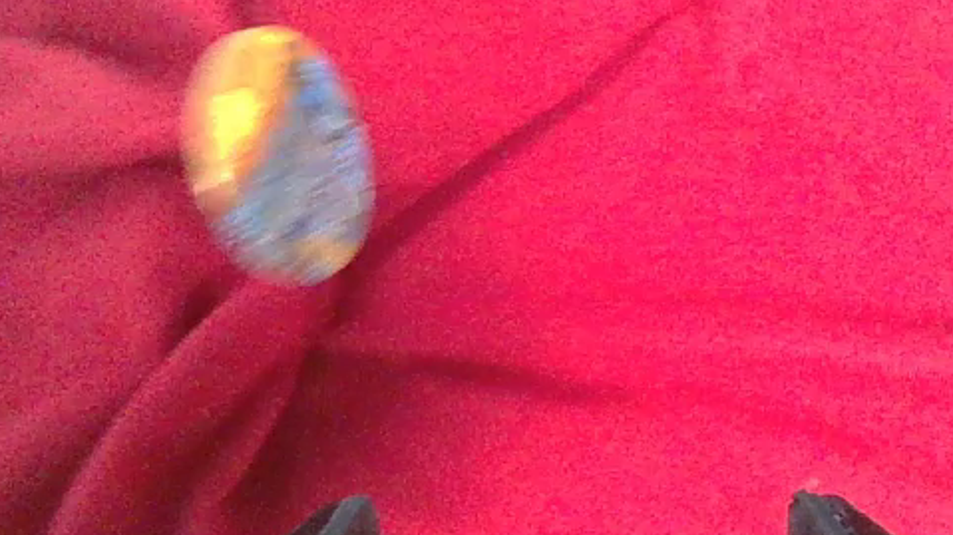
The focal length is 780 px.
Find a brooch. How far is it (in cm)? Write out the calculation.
Position in the image: (277, 152)
Edges: (251, 28), (302, 283)
Size in pixels = √((302 - 251)² + (283 - 28)²) = 260 px
True size ≈ 4.4 cm
Depth = focal length · true size / size in pixels = 780 · 4.4 / 260 = 13.2 cm
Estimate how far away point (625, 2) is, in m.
0.204
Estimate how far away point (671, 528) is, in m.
0.174
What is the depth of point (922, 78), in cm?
20.4
